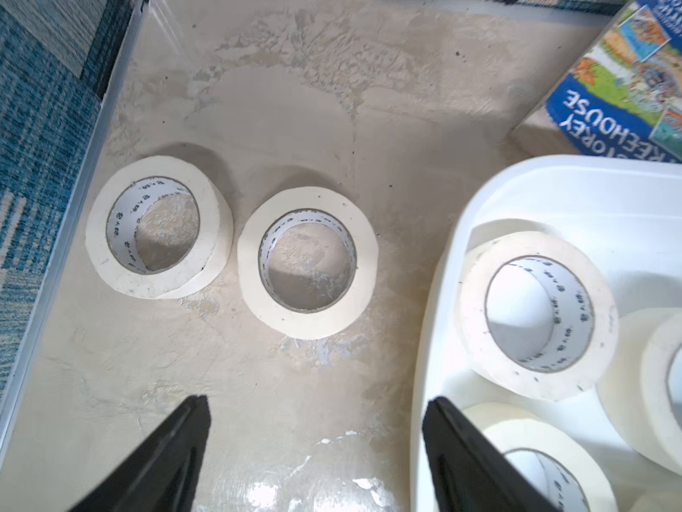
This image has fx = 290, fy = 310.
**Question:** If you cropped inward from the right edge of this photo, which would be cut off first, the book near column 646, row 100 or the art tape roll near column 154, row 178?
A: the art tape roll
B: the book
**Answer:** B

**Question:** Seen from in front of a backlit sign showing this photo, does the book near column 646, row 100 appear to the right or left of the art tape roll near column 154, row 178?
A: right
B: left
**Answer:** A

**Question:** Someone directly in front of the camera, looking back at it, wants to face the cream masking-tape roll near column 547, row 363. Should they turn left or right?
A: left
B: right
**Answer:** A

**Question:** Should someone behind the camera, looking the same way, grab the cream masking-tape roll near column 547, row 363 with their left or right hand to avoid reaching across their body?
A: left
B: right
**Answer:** B

